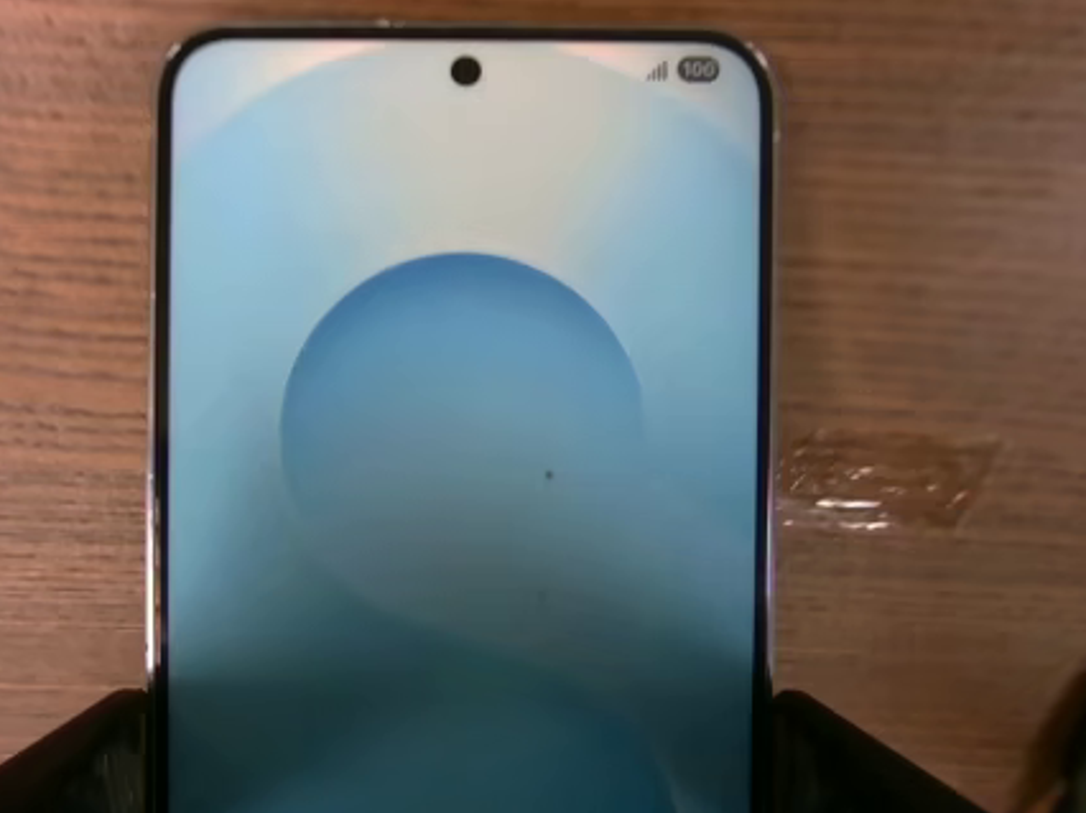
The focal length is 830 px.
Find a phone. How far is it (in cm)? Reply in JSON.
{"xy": [462, 536], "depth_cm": 9.3}
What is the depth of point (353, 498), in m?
0.09
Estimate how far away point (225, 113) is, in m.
0.09
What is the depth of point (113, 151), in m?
0.10
